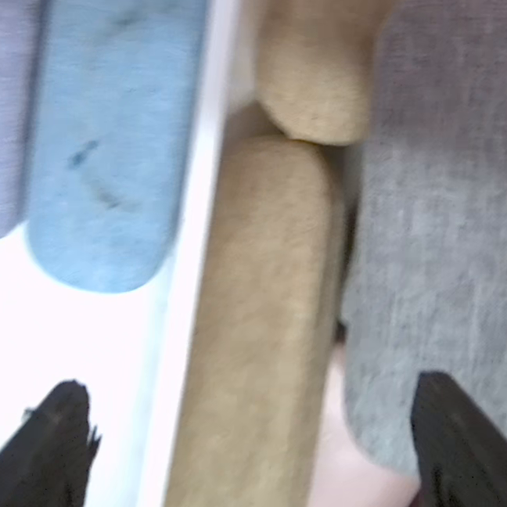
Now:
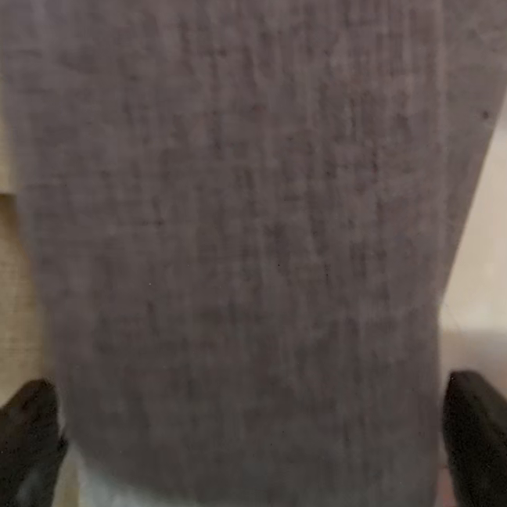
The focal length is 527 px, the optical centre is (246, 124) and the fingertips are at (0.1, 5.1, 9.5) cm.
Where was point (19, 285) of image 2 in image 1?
[319, 184]
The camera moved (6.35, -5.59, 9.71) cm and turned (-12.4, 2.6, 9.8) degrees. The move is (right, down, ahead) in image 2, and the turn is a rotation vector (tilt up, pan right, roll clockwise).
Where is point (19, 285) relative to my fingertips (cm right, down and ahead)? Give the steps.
In image 1: (319, 184)
Lens distortion: small
With the camera's turn undone = (319, 184) rotated by (12.4, -2.6, -9.8) degrees = (294, 59)
Disparity in x = 294 - 19 = 275 px
Pixels from centre = 294 - 246 = 48 px
Depth = (focal length * move right - pixels from centre * move ahead) / disparity = (527 * 6.35 - 48 * 9.71) / 275 = (3346.45 - 466.08) / 275 = 2880.37 / 275 = 10.5 cm
Right of the camera: about -4.5 cm
Down from the camera: about 3.0 cm
Offset = (right, down, depth) - fingertips = (-4.5, 3.0, 10.5) - (0.1, 5.1, 9.5) = (-4.6, -2.1, 1.0) cm
Between the fingers? no
